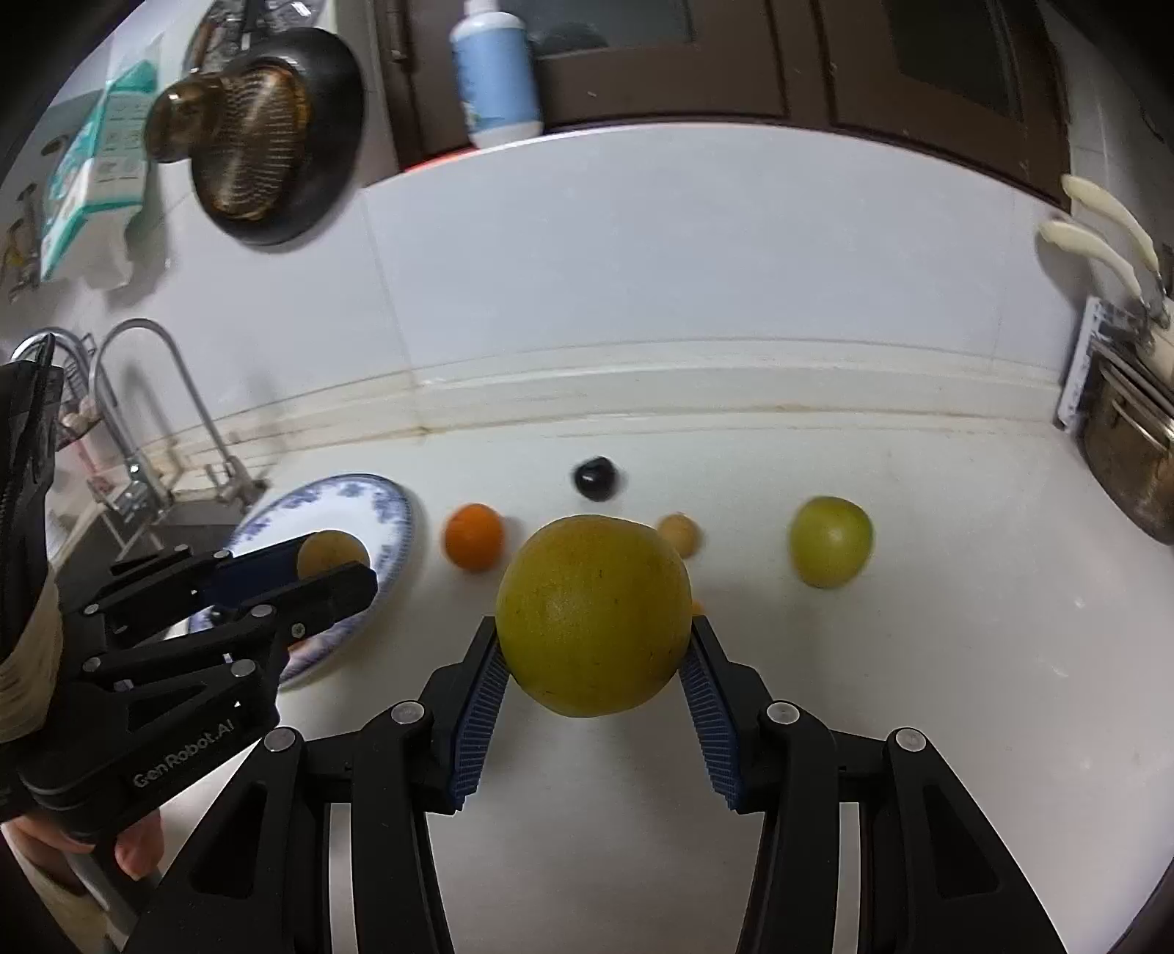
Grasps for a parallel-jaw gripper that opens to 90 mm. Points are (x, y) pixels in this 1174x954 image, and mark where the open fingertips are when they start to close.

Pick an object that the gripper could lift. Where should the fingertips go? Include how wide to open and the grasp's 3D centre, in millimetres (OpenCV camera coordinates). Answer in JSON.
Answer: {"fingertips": [[568, 505], [619, 472]], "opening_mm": 47, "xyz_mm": [1, -12, 311]}

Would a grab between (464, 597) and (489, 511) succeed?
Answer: Yes

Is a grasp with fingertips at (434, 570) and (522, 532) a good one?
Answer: Yes

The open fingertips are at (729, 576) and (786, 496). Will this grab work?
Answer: No

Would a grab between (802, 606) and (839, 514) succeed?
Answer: Yes

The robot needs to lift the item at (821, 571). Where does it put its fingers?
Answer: [[754, 536], [895, 569]]

